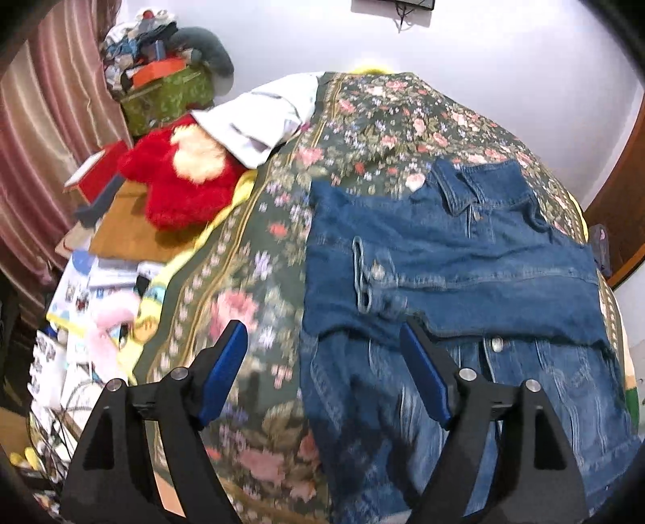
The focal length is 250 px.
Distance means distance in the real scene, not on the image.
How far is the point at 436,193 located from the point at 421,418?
0.303 metres

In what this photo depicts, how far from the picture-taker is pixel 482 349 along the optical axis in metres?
0.226

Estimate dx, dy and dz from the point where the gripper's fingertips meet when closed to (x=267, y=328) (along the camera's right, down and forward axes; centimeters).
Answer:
(-5.1, 2.8, 8.7)

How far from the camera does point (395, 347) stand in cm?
23.1

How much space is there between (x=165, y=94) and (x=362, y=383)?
4.753 ft

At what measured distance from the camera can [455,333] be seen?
0.748 ft

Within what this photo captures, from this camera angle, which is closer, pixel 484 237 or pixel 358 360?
pixel 358 360

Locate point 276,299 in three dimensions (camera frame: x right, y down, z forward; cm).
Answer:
(-4.5, 3.8, 23.3)

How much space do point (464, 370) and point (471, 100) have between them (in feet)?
5.500

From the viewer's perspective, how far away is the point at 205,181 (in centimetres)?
38.1

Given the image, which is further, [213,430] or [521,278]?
[521,278]

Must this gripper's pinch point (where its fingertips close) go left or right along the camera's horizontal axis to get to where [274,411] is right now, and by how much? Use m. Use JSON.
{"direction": "left", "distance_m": 0.044}

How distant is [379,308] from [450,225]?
0.626 ft

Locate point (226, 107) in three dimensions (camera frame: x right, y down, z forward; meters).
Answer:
(-0.223, -0.351, 0.463)

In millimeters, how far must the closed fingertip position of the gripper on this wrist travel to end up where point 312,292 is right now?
100

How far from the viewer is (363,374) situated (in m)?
0.211

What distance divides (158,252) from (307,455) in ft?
1.327

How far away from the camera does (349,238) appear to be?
274mm

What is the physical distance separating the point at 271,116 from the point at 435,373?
564 mm

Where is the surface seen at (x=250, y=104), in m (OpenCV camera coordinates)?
(-0.175, -0.373, 0.495)

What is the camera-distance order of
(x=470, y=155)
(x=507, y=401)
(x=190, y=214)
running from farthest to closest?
(x=470, y=155) → (x=190, y=214) → (x=507, y=401)

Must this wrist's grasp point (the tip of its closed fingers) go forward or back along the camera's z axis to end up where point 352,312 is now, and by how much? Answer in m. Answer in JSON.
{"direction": "forward", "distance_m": 0.092}

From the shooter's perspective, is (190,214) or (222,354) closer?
(222,354)

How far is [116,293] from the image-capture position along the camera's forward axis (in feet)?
1.193

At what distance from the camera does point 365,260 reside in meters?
0.262

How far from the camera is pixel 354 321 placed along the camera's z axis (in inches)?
8.62

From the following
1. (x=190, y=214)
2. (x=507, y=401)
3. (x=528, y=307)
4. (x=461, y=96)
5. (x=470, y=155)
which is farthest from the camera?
(x=461, y=96)
